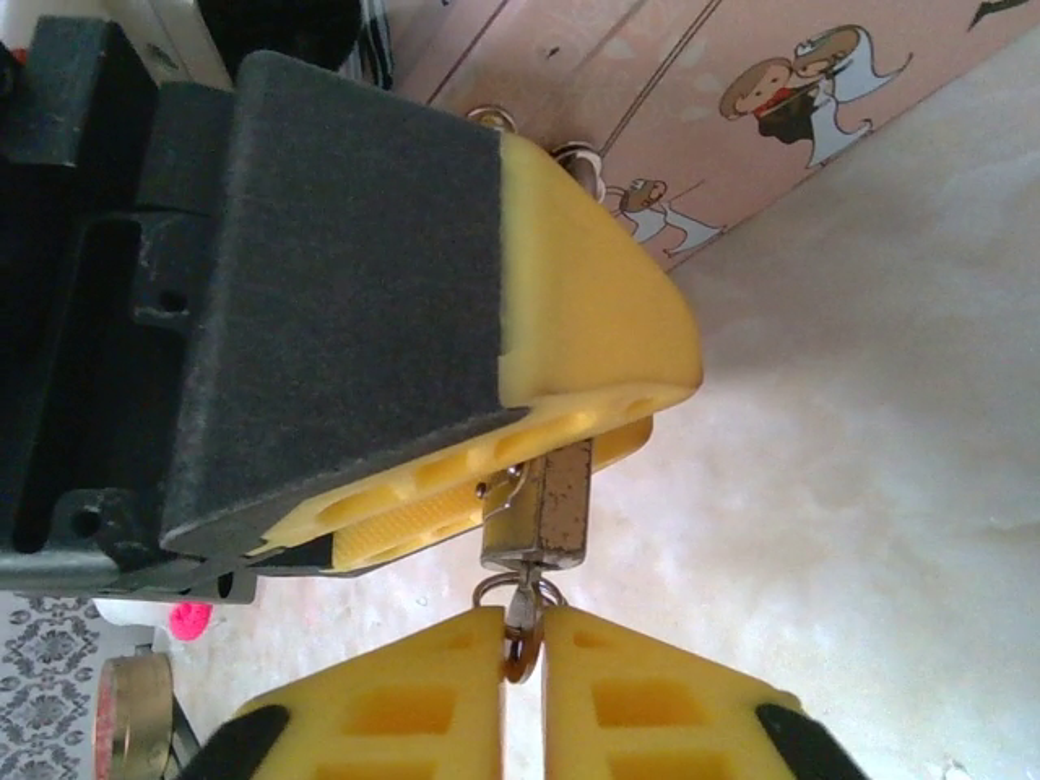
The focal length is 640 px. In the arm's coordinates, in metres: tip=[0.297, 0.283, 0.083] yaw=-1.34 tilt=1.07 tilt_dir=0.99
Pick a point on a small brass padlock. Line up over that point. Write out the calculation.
Small brass padlock: pixel (548, 504)
Spot straight below the gripper: (785, 607)
Gap right in the image ~ 0.007 m (measured parallel to the ground, though from here the point appears left of the landing spot)
Gap up in the image ~ 0.019 m
Image right, in the arm's axes = (cos(yaw), sin(yaw)) = (cos(-1.34), sin(-1.34)) = (0.229, -0.973)
Image up, in the arm's axes = (-sin(yaw), cos(yaw)) = (0.973, 0.229)
Move = gap right * image right + gap up * image up = 0.007 * (0.229, -0.973) + 0.019 * (0.973, 0.229) = (0.020, -0.002) m
New position = tip + move = (0.297, 0.283) + (0.020, -0.002) = (0.317, 0.281) m
Length of the move = sqrt(0.020**2 + (-0.002)**2) = 0.02010 m
Lined up already (within 0.02 m)? 0.02010 >= 0.02, so no
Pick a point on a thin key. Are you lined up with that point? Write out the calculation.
Thin key: pixel (522, 608)
Spot straight below the gripper: (785, 607)
Gap right in the image ~ 0.002 m
Gap up in the image ~ 0.005 m
Image right, in the arm's axes = (cos(yaw), sin(yaw)) = (cos(-1.34), sin(-1.34)) = (0.229, -0.973)
Image up, in the arm's axes = (-sin(yaw), cos(yaw)) = (0.973, 0.229)
Move = gap right * image right + gap up * image up = 0.002 * (0.229, -0.973) + 0.005 * (0.973, 0.229) = (0.005, -0.001) m
New position = tip + move = (0.297, 0.283) + (0.005, -0.001) = (0.302, 0.282) m
Length of the move = sqrt(0.005**2 + (-0.001)**2) = 0.005 m
Lined up (within 0.02 m)? 0.005 < 0.02, so yes
